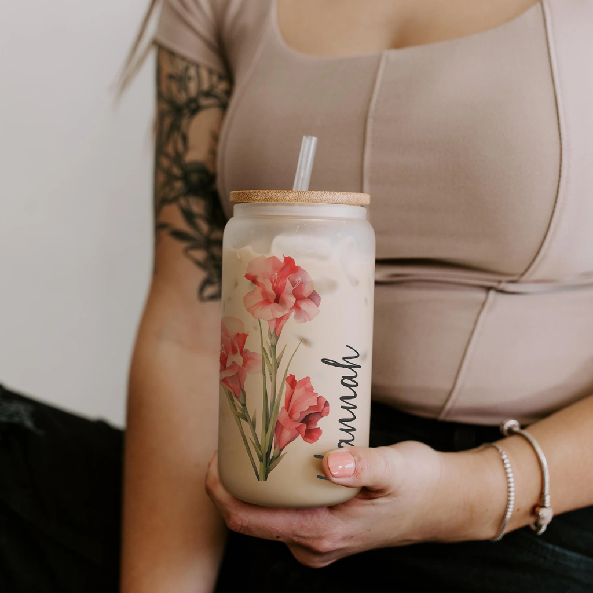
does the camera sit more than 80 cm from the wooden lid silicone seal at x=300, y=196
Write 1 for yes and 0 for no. 0
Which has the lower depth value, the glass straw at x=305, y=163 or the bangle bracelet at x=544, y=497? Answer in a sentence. The glass straw is in front.
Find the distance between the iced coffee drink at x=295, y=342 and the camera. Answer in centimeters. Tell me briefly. About 40.2 cm from the camera.
